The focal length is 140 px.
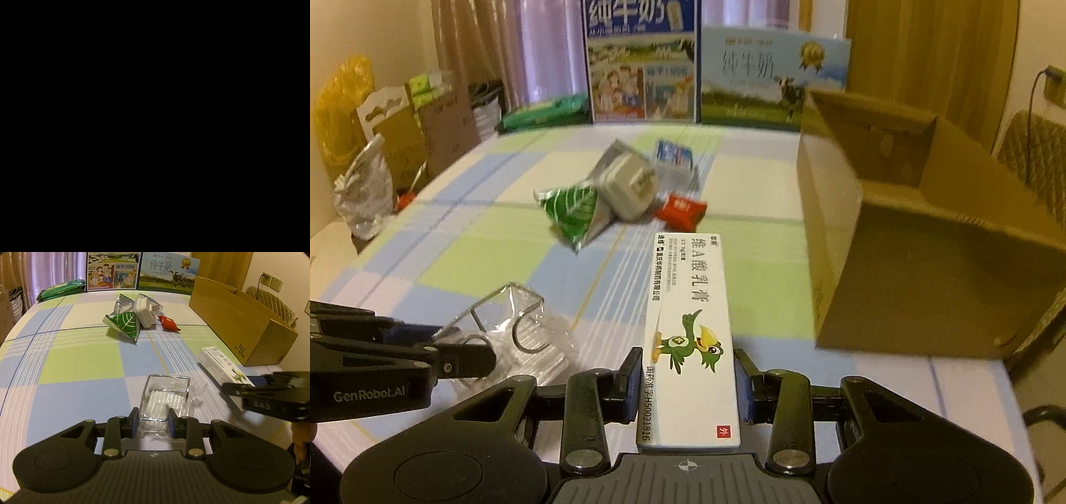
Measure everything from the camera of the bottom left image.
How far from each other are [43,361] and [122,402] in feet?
0.589

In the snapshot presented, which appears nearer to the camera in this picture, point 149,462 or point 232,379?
point 149,462

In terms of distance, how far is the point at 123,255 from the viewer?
413 millimetres

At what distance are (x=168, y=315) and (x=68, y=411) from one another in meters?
0.370

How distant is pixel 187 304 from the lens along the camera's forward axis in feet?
1.669

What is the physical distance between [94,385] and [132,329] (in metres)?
0.145

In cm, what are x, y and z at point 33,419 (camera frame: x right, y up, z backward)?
(-16.2, -5.8, -13.8)

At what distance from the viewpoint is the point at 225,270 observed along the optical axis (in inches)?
26.37

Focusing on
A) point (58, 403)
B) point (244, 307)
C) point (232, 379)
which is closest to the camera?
point (58, 403)

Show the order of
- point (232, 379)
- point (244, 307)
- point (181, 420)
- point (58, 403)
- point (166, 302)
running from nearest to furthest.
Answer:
point (181, 420), point (58, 403), point (232, 379), point (244, 307), point (166, 302)

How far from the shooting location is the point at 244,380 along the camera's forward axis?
193 mm

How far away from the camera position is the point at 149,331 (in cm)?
32.4

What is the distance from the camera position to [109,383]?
0.670 feet

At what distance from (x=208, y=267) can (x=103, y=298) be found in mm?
657

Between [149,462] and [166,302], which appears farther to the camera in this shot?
[166,302]

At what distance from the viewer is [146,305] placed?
28.7 cm

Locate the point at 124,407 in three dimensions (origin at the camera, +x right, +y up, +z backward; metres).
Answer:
(-0.038, -0.041, -0.180)

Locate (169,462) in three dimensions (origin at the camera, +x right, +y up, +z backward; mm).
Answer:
(6, -37, -54)

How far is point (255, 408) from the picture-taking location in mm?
126

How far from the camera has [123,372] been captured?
0.736ft

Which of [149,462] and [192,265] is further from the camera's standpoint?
[192,265]

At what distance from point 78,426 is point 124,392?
4.54 inches

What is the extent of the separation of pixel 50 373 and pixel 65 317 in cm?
22.5
